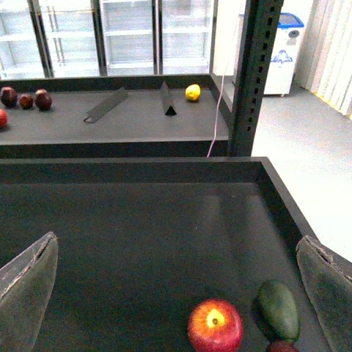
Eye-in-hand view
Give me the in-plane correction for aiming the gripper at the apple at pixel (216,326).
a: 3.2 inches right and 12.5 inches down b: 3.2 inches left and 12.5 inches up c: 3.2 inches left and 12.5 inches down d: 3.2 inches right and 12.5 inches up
a: 3.2 inches right and 12.5 inches down
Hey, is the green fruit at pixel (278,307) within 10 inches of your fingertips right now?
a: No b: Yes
a: No
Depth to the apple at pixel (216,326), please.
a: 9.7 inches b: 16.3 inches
b: 16.3 inches
